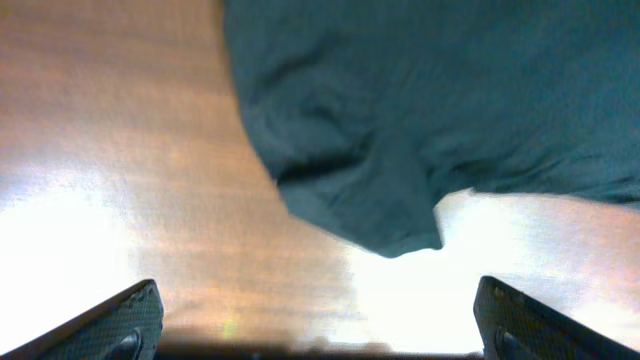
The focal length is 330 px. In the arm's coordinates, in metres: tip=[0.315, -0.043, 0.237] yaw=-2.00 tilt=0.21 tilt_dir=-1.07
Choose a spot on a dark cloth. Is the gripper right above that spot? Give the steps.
Dark cloth: at (416, 100)
Spot straight below the gripper: (290, 145)
Offset right in the picture ≈ 0.128 m
Offset up in the picture ≈ 0.044 m
Picture right, in the arm's axes = (cos(yaw), sin(yaw)) = (cos(-2.00), sin(-2.00)) = (-0.416, -0.909)
Picture up, in the arm's axes = (-sin(yaw), cos(yaw)) = (0.909, -0.416)
Move = offset right × picture right + offset up × picture up = 0.128 × (-0.416, -0.909) + 0.044 × (0.909, -0.416) = (-0.013, -0.135) m
Goal = tip + move = (0.315, -0.043) + (-0.013, -0.135) = (0.302, -0.178) m
Length of the move = √((-0.013)² + (-0.135)²) = 0.136 m
Lined up (within 0.02 m)? 0.136 ≥ 0.02, so no
